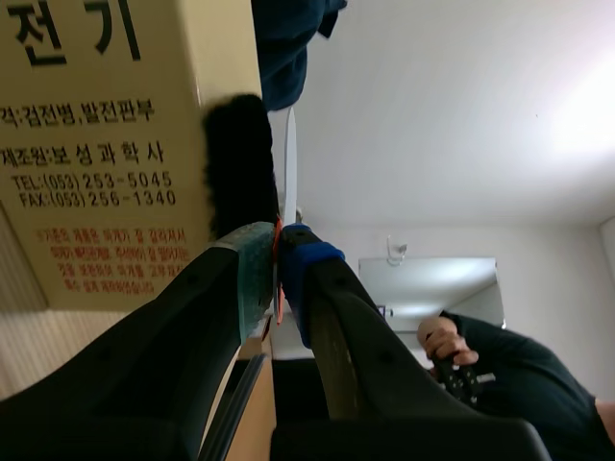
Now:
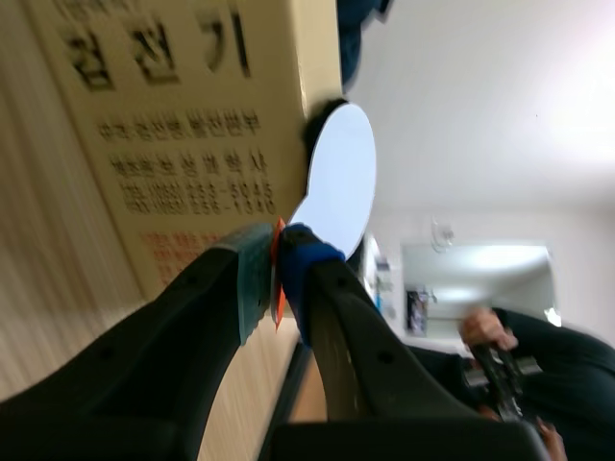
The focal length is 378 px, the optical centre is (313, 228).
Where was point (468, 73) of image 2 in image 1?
[414, 93]
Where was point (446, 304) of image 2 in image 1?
[401, 318]
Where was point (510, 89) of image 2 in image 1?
[453, 110]
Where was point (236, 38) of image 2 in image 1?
[123, 19]
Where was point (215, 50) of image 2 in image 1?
[102, 30]
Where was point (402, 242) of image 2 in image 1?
[358, 257]
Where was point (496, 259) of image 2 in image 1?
[447, 272]
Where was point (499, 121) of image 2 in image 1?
[444, 139]
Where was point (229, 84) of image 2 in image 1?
[119, 66]
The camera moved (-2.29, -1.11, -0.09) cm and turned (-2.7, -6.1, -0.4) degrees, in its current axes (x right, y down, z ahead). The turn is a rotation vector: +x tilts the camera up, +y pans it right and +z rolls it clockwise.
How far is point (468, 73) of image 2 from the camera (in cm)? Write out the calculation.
Same point in image 1: (414, 93)
Lens distortion: small
Corrected for the turn = (414, 93) rotated by (2.7, 6.1, 0.4) degrees = (462, 68)
Parallax in x = 462 - 468 = -6 px, too small to triangulate
Depth ≈ 126.3 cm
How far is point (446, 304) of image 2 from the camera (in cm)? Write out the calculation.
Same point in image 1: (401, 318)
Lens distortion: small
Corrected for the turn = (401, 318) rotated by (2.7, 6.1, 0.4) degrees = (443, 303)
Parallax in x = 443 - 446 = -3 px, too small to triangulate
Depth ≈ 274.6 cm
